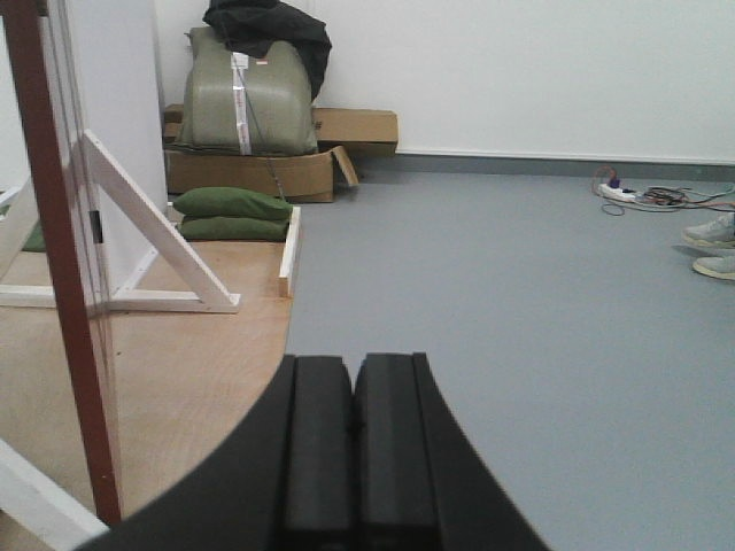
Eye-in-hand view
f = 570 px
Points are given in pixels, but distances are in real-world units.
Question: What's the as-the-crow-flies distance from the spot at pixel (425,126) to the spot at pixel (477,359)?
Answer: I'd say 1.82m.

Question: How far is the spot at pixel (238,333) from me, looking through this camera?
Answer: 1.72m or so.

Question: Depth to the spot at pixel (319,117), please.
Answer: Estimated at 2.91m.

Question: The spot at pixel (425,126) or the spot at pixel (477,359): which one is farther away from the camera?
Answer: The spot at pixel (425,126) lies farther out.

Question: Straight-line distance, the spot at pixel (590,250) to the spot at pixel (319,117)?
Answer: Straight line: 1.45m.

